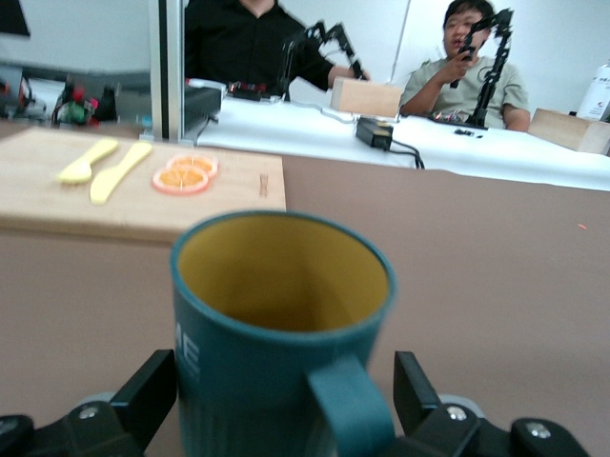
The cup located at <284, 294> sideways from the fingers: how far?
left 0.1 cm

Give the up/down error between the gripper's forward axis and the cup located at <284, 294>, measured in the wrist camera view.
up 3.1 cm

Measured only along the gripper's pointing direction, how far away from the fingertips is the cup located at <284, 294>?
1.6 cm

